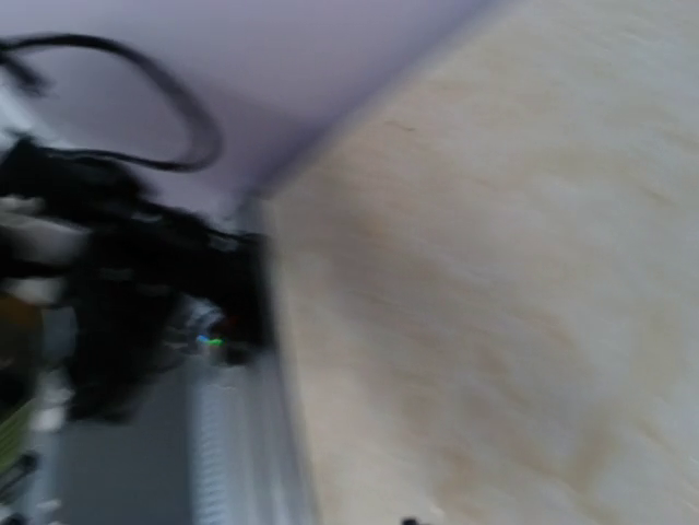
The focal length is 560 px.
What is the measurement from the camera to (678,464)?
280 mm

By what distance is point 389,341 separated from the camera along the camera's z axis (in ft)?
1.56

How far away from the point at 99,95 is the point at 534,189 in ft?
1.87

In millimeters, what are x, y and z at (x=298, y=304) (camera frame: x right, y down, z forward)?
(-48, 44, 587)

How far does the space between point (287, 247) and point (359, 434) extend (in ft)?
0.93

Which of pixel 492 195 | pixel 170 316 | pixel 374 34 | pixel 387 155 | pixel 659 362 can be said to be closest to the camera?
pixel 170 316

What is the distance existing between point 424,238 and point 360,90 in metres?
0.35

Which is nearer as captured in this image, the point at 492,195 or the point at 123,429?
the point at 492,195

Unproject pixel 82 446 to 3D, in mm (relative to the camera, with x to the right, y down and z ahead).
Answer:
(-359, 252, 702)

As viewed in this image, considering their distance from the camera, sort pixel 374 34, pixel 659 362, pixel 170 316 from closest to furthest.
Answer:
pixel 170 316 < pixel 659 362 < pixel 374 34

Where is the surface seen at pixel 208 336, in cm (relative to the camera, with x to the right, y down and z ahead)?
(-16.4, 8.8, 66.0)

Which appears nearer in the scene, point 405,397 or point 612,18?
point 405,397

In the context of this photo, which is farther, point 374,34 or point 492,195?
point 374,34

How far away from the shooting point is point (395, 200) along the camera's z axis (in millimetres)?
582

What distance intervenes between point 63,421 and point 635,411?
0.78 meters

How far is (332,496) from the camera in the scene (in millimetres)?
420

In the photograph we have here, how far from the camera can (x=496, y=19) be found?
0.67 m

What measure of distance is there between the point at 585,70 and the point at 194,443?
0.55m

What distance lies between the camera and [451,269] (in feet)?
1.57

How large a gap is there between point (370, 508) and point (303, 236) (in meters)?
0.34

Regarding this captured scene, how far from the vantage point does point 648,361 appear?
1.069 feet

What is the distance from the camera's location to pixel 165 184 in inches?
31.75

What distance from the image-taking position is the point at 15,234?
0.893 ft
